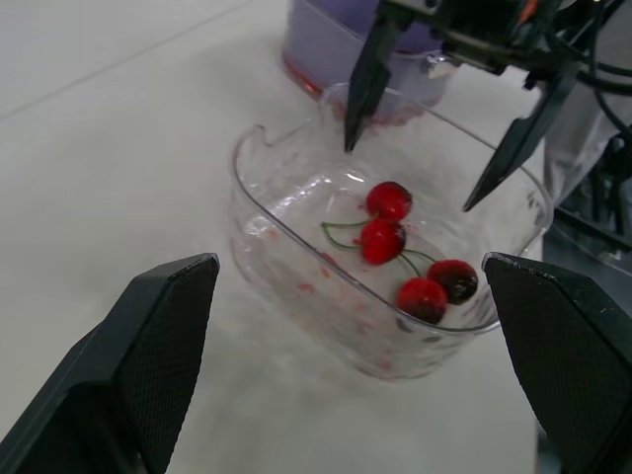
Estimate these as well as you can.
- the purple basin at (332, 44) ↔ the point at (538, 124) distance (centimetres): 19.2
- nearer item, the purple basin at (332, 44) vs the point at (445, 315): point at (445, 315)
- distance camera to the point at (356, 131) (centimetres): 24.5
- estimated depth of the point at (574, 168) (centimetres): 95.4
